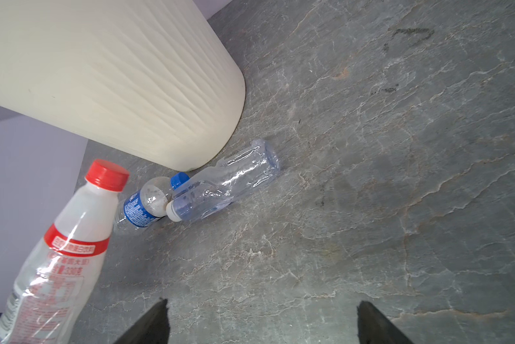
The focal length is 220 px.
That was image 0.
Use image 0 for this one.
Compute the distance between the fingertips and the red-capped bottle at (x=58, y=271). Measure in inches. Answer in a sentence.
The separation between the fingertips and the red-capped bottle at (x=58, y=271) measures 8 inches.
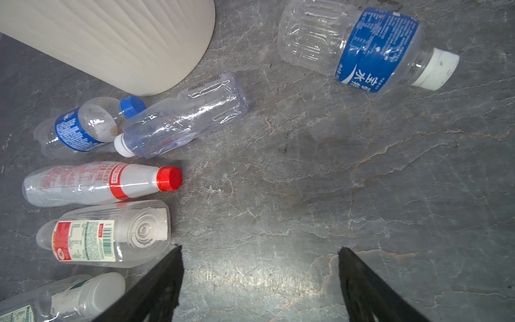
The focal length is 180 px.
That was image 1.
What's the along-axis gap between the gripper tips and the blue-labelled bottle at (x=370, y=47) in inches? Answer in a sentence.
Along where the gripper points, the separation between its tips and the blue-labelled bottle at (x=370, y=47) is 5 inches.
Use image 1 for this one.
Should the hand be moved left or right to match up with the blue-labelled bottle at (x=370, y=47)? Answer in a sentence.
Aligning the TCP with the blue-labelled bottle at (x=370, y=47) requires a shift to the right.
